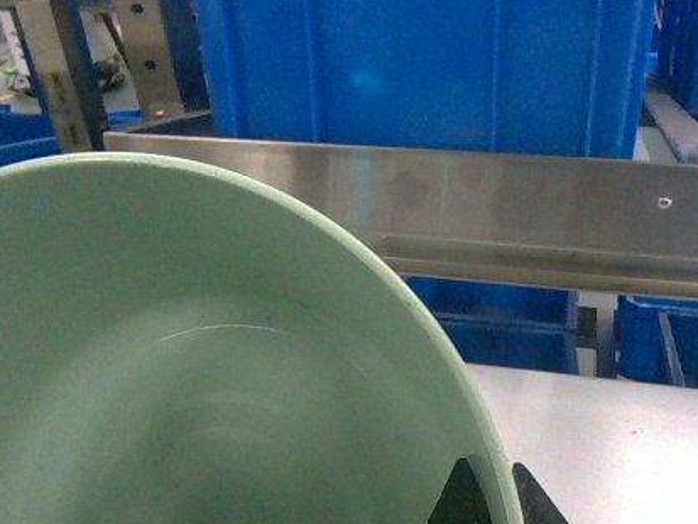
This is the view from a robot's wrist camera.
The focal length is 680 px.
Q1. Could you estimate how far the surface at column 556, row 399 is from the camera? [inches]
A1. 21.9 inches

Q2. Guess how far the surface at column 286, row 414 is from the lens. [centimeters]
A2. 12.2 centimeters

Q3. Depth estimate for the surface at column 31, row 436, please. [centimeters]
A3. 13.1 centimeters

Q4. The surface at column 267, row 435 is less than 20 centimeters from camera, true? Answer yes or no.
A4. yes

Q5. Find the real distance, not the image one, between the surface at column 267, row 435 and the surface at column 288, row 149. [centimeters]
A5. 44.5 centimeters

